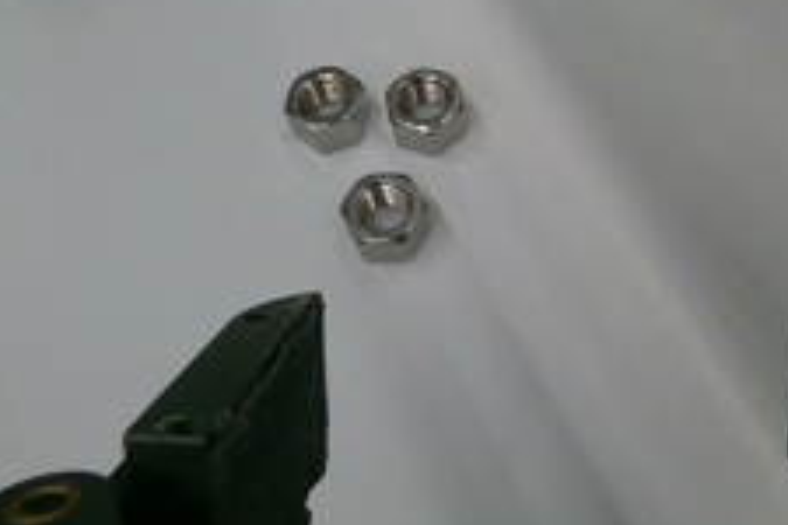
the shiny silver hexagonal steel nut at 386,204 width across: 2.4 cm
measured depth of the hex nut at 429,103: 22.7 cm
